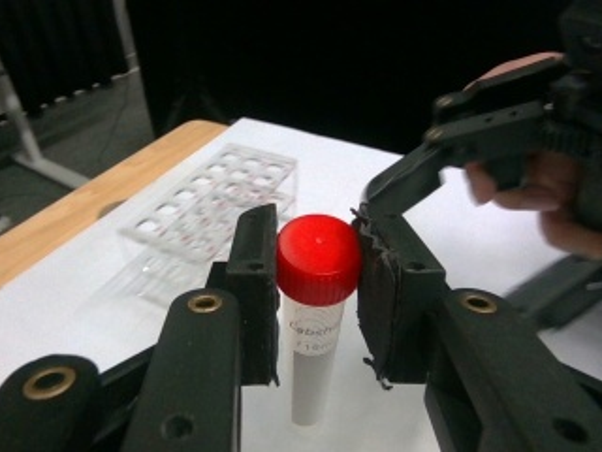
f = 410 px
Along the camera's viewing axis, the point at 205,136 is 62.1 centimetres out.
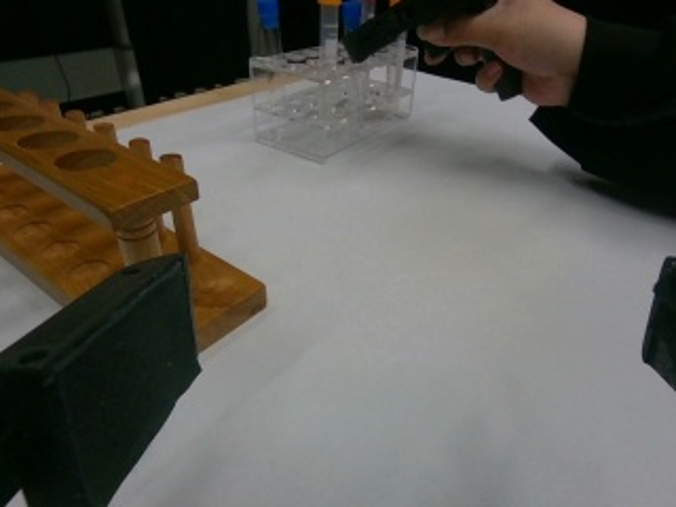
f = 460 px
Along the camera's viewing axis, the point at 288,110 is 43.4 centimetres out.
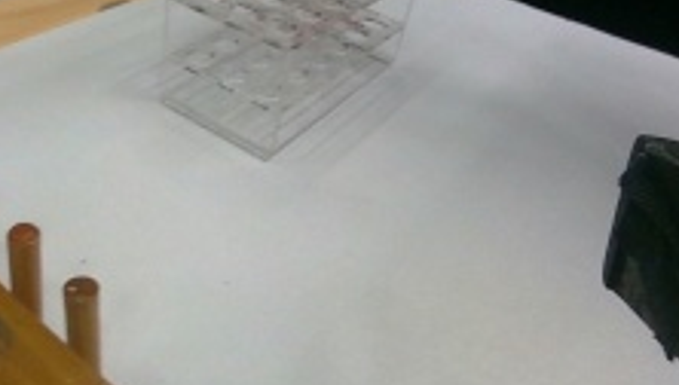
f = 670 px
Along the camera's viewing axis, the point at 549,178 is 40.2 centimetres out.
